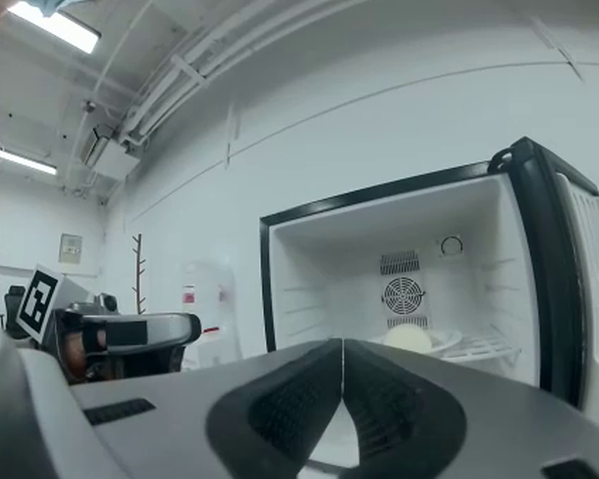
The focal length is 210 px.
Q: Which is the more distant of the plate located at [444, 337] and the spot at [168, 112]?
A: spot at [168, 112]
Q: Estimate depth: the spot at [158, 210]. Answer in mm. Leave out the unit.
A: 2227
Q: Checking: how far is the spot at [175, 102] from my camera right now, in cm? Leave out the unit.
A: 171.1
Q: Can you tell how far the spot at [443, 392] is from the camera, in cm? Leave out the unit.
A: 5.3
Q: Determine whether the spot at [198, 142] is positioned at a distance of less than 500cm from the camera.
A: Yes
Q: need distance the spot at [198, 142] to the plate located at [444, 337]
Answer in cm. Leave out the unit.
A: 235.4
